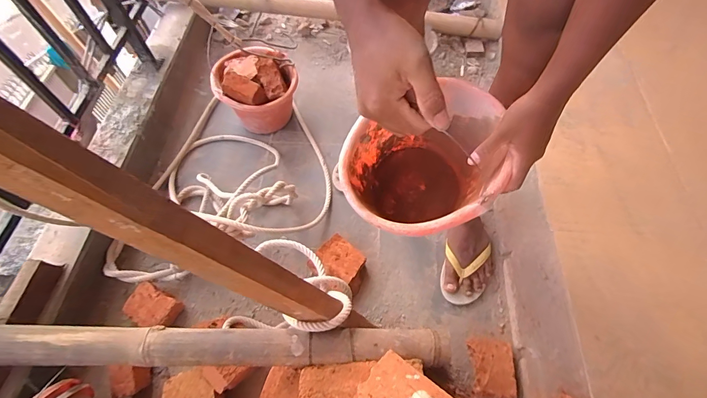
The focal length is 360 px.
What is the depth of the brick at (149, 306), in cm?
81.7
